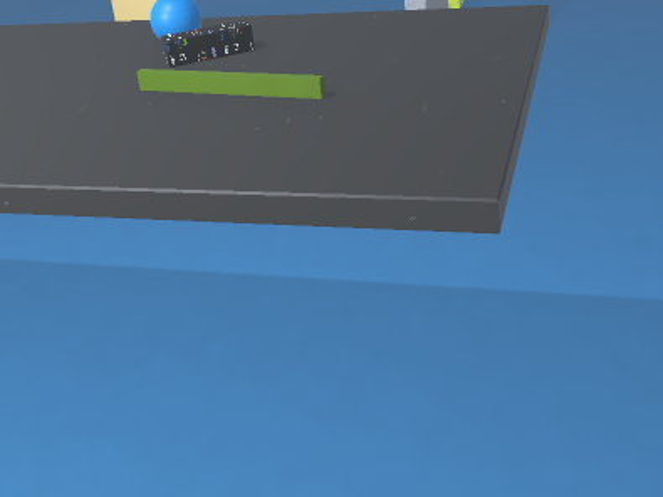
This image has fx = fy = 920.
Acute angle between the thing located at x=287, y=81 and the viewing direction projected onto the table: 63 deg
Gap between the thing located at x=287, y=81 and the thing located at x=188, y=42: 70 mm
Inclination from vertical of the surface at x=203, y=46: 0 deg
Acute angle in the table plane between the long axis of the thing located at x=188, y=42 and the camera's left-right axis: 20 deg
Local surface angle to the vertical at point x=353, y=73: 90 deg
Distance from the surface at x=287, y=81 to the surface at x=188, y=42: 206 mm
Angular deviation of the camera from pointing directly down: 62 deg
